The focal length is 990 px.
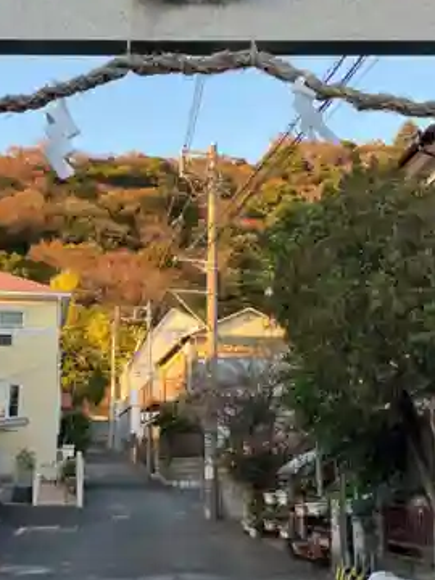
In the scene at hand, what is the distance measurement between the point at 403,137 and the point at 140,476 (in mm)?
24919

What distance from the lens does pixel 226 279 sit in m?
46.1

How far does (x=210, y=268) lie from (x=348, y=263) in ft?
60.2

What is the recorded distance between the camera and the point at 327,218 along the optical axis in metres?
14.1

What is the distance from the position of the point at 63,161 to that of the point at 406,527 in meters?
11.8

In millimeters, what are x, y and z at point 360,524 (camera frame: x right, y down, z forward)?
(2454, 4036, 17342)

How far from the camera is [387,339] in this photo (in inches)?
521

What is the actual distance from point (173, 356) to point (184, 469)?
7.40 metres

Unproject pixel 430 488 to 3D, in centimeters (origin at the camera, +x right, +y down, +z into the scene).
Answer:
(294, 274, 1387)

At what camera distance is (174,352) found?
51.0 metres

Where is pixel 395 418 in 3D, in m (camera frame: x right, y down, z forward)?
(2.53, 1.82, 14.29)

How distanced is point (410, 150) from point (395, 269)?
6.45m

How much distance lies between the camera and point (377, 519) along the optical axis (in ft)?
55.0

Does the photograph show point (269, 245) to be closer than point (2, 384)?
Yes

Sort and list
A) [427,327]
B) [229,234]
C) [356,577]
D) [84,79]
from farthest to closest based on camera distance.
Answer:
[229,234] → [356,577] → [427,327] → [84,79]

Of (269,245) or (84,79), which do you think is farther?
(269,245)

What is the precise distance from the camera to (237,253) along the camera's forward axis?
4451 cm

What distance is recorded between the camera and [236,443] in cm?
2725

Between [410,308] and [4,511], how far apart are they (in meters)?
22.4

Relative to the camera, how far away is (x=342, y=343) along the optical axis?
44.3 feet

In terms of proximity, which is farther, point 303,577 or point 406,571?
point 303,577

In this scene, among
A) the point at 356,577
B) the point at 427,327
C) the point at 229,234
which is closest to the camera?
the point at 427,327

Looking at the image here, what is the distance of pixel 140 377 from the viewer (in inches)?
2561
